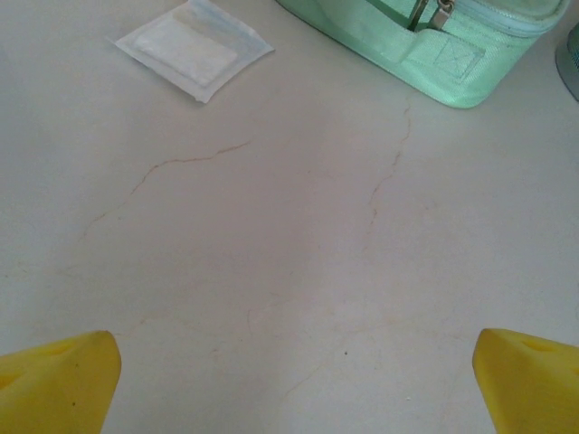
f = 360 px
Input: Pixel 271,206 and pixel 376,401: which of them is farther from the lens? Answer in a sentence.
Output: Pixel 271,206 is deeper.
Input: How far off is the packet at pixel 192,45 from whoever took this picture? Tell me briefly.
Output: 30.3 centimeters from the camera.
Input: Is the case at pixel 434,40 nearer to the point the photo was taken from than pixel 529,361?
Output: no
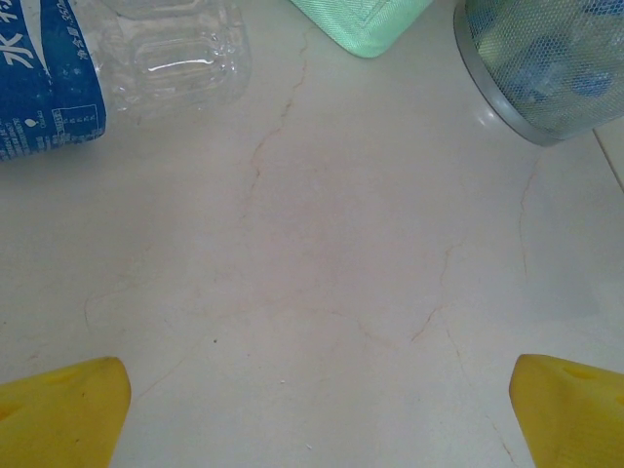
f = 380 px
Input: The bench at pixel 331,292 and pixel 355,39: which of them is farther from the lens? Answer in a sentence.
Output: Pixel 355,39 is deeper.
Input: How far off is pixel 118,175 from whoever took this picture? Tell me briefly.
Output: 19.3 centimeters from the camera.
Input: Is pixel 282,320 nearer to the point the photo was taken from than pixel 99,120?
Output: no
